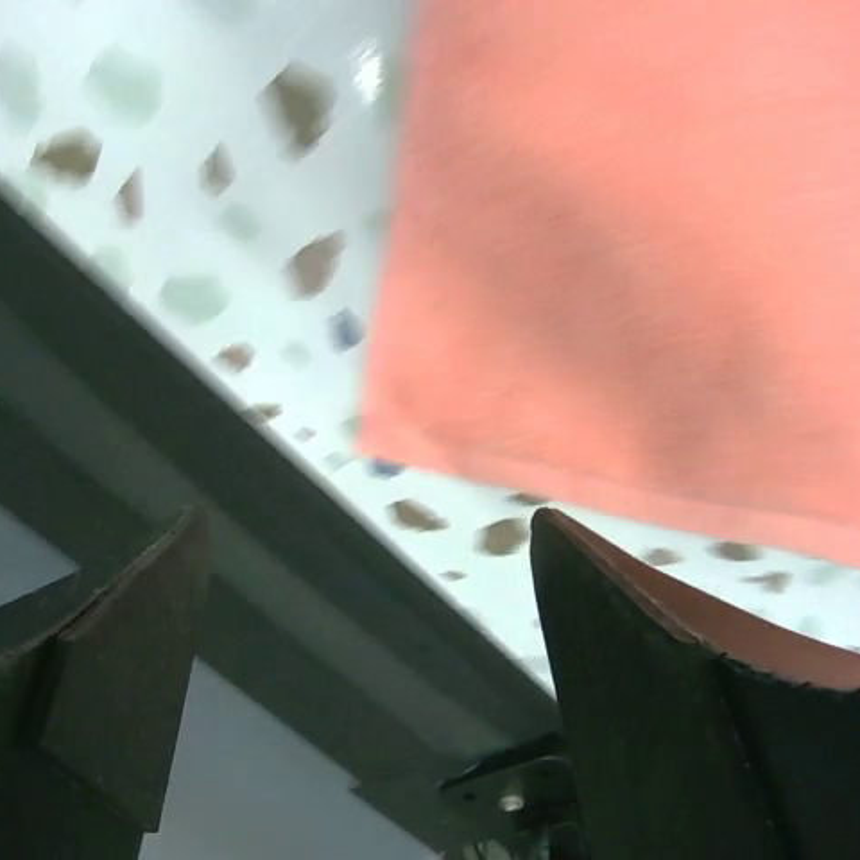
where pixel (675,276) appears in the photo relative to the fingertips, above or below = above
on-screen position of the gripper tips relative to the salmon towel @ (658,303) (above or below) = below
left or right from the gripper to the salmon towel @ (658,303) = right
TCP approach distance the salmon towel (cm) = 6.5
